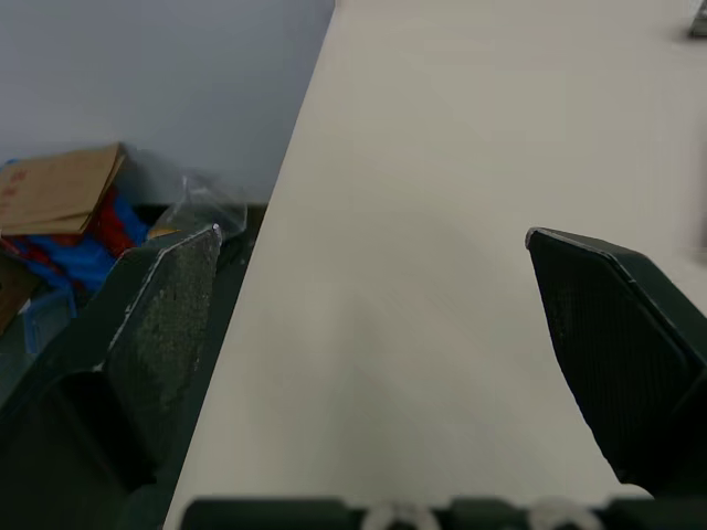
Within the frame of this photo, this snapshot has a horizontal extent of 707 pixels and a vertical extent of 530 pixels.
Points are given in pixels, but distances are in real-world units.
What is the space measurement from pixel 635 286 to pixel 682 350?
12 millimetres

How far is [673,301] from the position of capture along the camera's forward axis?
0.207ft

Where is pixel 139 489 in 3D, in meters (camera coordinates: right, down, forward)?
(-0.035, 0.037, 0.070)

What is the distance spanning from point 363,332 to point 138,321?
0.130 m

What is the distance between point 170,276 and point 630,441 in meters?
0.077

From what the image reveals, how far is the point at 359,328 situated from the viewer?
18.7cm

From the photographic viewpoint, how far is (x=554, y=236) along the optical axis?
90 millimetres

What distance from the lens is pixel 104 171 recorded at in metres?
0.907

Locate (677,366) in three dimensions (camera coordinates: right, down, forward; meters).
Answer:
(0.043, 0.013, 0.057)

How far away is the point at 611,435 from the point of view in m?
0.069

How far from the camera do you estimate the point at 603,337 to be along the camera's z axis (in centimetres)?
7.1

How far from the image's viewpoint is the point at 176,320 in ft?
0.238

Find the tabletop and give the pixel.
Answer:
[442, 221]

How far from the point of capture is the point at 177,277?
7.5 centimetres
